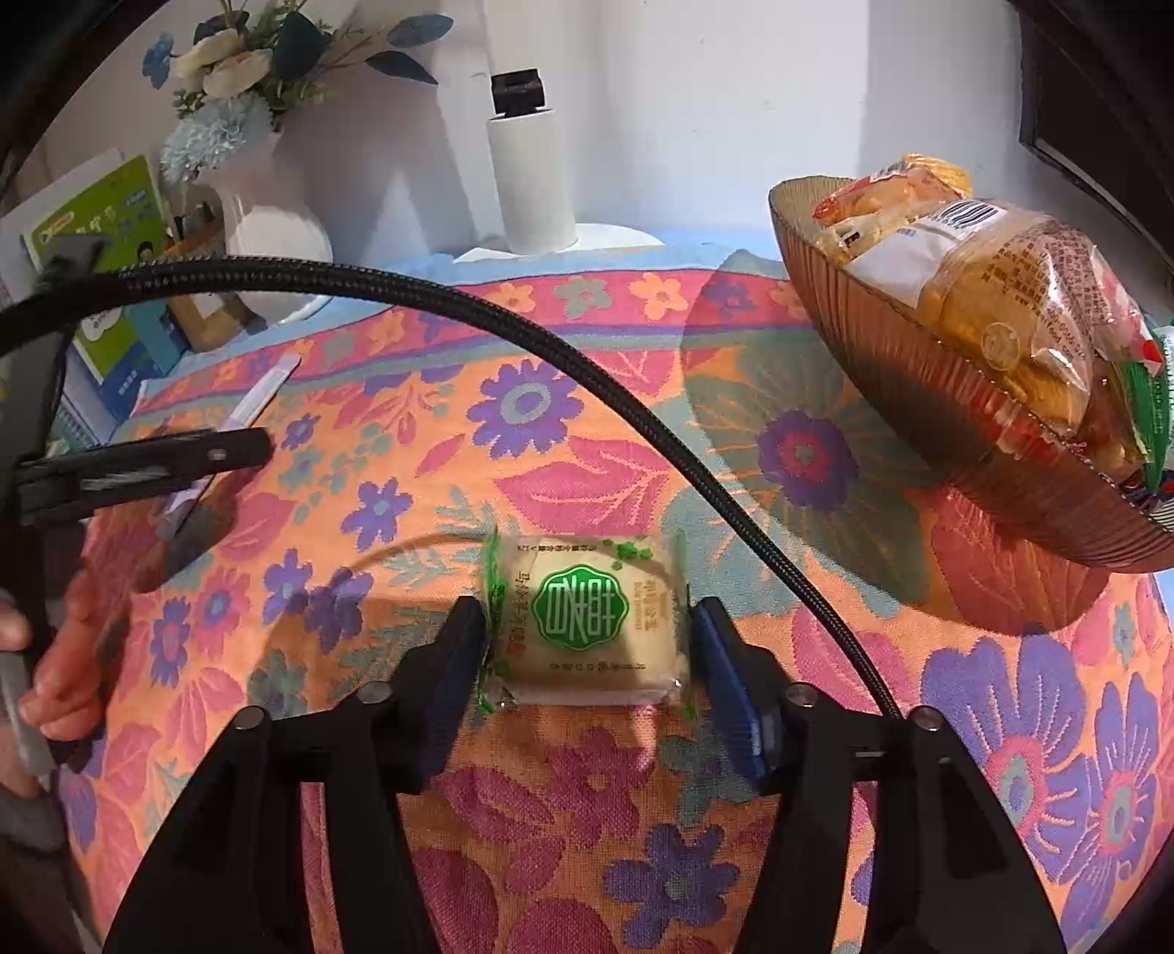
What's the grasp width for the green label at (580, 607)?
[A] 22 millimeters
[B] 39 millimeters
A
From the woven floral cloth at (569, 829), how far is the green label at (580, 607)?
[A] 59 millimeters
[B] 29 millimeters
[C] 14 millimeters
A
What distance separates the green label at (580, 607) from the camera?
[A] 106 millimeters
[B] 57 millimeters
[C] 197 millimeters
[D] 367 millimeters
A
